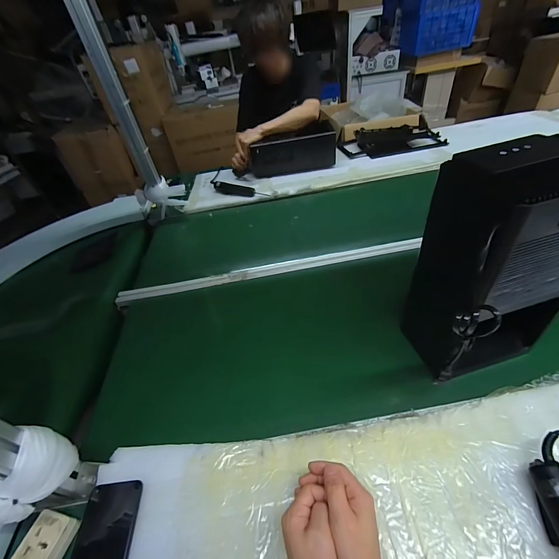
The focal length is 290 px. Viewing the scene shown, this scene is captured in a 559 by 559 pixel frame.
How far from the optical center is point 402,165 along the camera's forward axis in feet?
3.831

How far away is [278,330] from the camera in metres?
0.807

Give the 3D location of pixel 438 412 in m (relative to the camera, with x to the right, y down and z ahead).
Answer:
(0.256, 0.215, 0.463)

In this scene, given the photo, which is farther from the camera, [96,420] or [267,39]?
[267,39]

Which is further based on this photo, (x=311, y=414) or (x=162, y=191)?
(x=162, y=191)

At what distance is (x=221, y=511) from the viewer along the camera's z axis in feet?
1.330

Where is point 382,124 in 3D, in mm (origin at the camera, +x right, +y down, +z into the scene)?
(512, -767, 1425)

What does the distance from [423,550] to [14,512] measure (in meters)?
0.494

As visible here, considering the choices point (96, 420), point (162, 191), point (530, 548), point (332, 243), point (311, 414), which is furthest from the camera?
point (162, 191)

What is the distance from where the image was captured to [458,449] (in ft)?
1.381

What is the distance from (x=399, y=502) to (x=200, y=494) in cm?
28.0

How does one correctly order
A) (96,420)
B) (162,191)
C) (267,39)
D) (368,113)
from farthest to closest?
(368,113) > (267,39) > (162,191) > (96,420)

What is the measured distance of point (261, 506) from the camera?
0.402 metres

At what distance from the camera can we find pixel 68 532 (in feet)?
1.311

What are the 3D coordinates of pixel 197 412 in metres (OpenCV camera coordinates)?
(-0.195, 0.317, 0.684)

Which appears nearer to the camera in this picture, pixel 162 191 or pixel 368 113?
pixel 162 191

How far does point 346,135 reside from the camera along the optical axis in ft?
4.773

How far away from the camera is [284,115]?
118.4 centimetres

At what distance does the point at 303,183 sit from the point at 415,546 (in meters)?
1.059

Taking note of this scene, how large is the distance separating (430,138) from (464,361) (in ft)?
3.951

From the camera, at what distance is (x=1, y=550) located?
410mm

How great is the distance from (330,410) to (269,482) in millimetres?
364

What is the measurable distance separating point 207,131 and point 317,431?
7.200 ft
